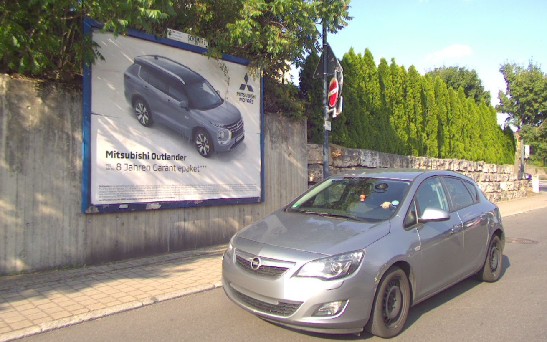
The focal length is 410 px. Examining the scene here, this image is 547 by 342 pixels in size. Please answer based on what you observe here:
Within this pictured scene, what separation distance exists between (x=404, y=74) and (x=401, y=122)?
1.79 metres

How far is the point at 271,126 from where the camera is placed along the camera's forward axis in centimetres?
883

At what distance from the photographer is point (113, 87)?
610cm

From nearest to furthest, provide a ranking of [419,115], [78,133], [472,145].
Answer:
[78,133] → [419,115] → [472,145]

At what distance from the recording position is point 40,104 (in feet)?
18.0

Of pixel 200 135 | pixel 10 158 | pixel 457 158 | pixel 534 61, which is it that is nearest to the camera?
pixel 10 158

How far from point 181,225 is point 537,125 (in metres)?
25.9

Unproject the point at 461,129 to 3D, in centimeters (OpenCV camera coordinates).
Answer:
(811, -176, 1878)

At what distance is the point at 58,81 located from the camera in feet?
18.5

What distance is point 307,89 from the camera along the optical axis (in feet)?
36.2

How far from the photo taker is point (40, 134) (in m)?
5.48

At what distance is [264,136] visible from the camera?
8.62 metres

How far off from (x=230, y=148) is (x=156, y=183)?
1.73 metres

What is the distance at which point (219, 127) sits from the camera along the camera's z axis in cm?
765

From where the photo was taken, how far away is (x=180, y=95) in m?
7.00

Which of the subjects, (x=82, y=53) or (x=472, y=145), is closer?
(x=82, y=53)

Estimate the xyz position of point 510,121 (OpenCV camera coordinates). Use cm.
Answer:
(1459, -297, 2694)

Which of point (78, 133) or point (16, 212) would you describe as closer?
point (16, 212)

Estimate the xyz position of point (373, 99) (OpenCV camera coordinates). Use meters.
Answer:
(3.07, -2.12, 13.06)

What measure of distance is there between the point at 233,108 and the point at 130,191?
2618 mm

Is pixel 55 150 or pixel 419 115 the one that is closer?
pixel 55 150

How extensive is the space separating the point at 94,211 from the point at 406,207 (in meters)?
4.23

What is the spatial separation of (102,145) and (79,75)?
1.09 meters
